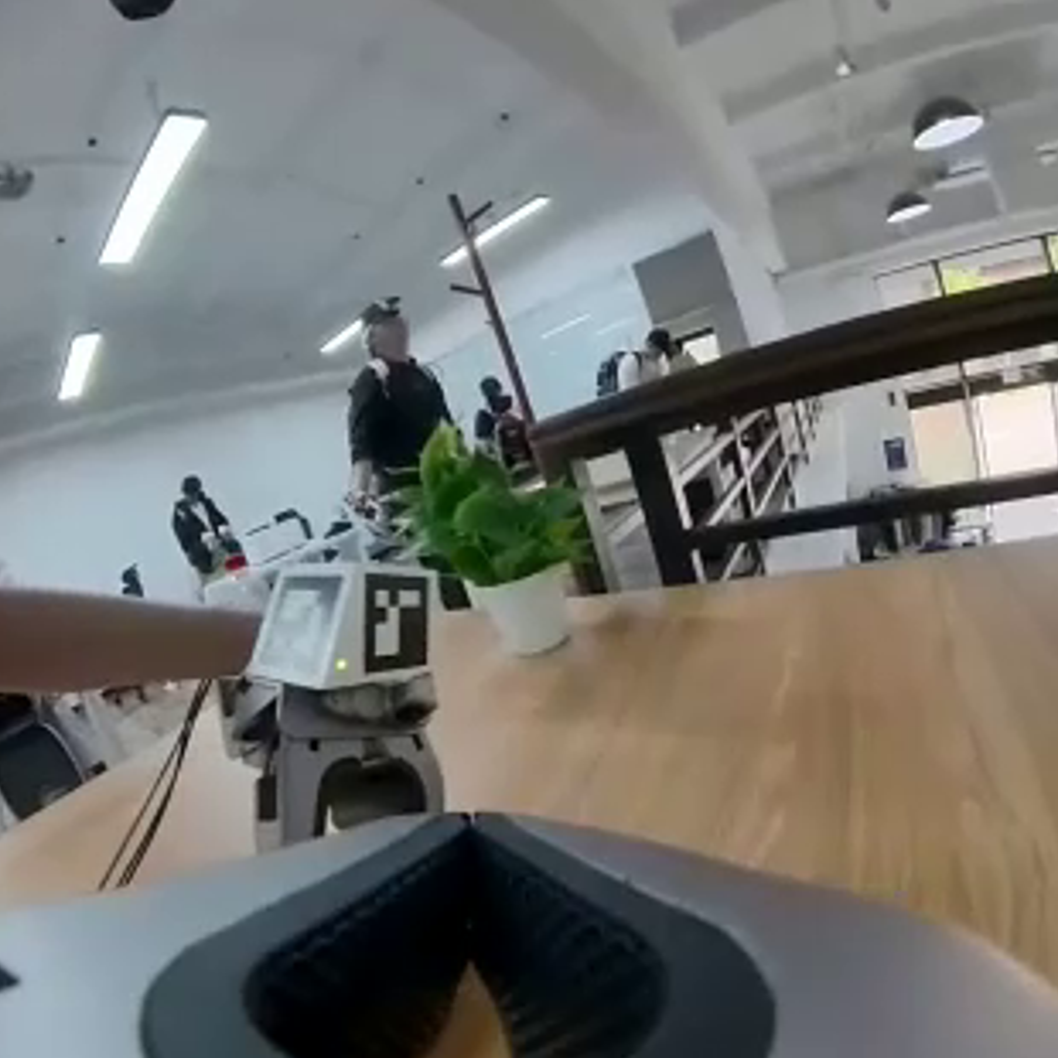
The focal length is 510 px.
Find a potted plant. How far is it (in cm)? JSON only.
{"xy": [506, 537], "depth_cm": 58.3}
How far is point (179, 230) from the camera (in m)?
3.697
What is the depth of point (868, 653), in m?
0.376
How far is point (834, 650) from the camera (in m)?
0.406
